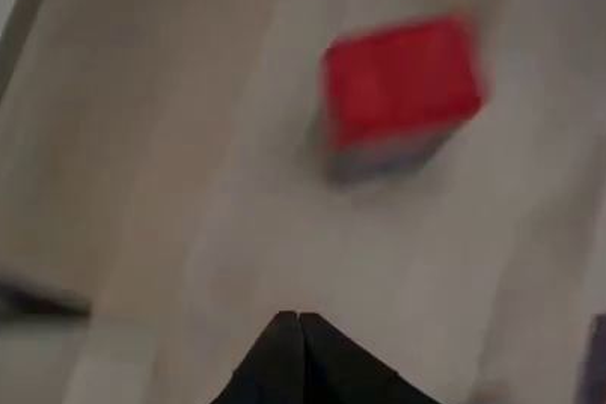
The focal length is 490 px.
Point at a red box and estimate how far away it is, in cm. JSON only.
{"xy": [403, 88], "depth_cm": 20.4}
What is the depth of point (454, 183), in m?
0.282
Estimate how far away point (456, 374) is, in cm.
26.8
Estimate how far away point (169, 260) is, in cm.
28.4
